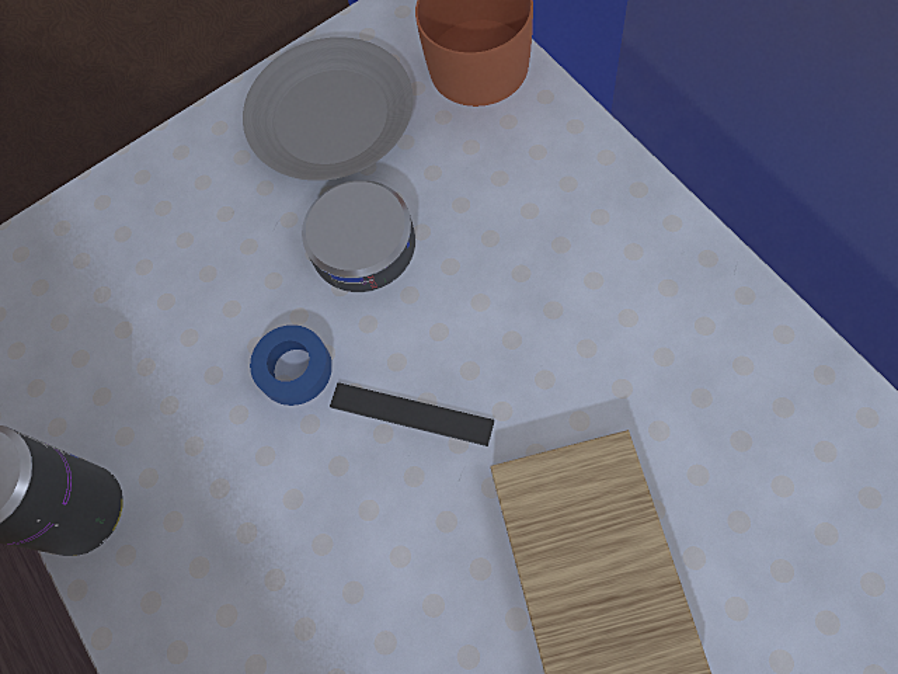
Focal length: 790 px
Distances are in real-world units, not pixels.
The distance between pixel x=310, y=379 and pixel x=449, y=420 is 10.6 cm.
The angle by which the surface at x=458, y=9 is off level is 86 degrees.
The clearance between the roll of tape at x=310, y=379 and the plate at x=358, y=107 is 12.8 cm.
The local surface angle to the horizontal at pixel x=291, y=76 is 29 degrees.
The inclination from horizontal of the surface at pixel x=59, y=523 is 90 degrees.
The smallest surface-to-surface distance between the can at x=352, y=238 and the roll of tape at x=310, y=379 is 4.2 cm.
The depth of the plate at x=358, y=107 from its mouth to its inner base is 1.3 cm.
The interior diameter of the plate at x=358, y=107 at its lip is 14.5 cm.
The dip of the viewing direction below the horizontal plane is 68 degrees.
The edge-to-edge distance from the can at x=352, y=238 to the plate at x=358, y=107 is 1.5 cm.
